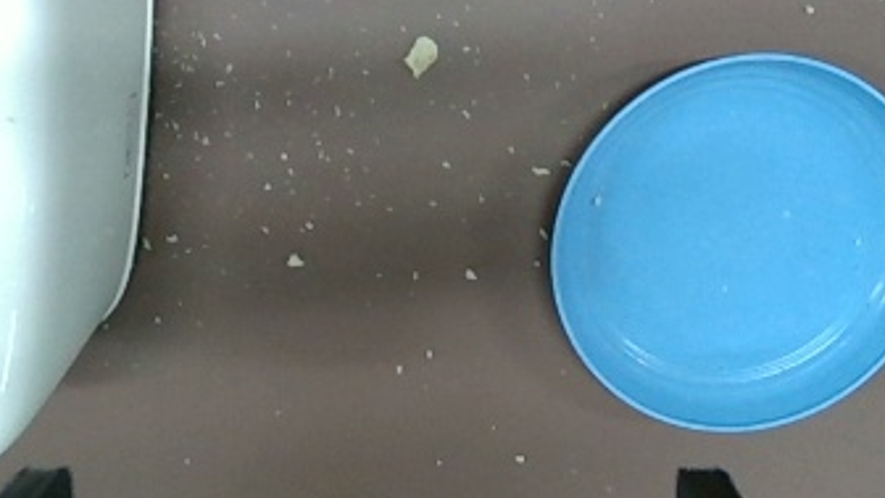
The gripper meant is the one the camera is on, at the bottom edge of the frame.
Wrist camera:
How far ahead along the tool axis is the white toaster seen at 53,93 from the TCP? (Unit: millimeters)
186

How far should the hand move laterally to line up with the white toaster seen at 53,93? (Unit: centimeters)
12.2 to the left

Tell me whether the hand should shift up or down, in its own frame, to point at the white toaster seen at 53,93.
up

